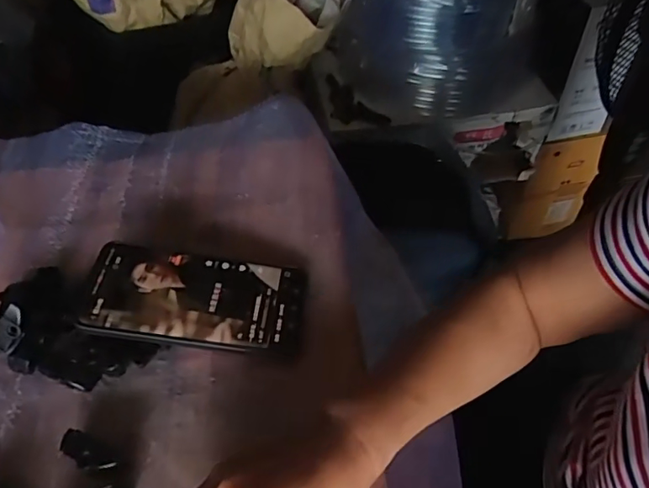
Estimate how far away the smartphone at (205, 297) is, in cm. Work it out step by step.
Opposite edges: (87, 284), (302, 316)
Physical size across the line of sight ≈ 16.6 cm
Size in pixels = √((302 - 87)² + (316 - 284)²) = 217 px
Focal length ≈ 500 px
Depth = focal length · physical size / size in pixels = 500 · 16.6 / 217 = 38.2 cm
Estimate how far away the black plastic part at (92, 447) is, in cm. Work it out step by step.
Opposite edges: (63, 434), (117, 466)
Physical size across the line of sight ≈ 4.1 cm
Size in pixels = √((117 - 63)² + (466 - 434)²) = 63 px
Depth = focal length · physical size / size in pixels = 500 · 4.1 / 63 = 32.5 cm
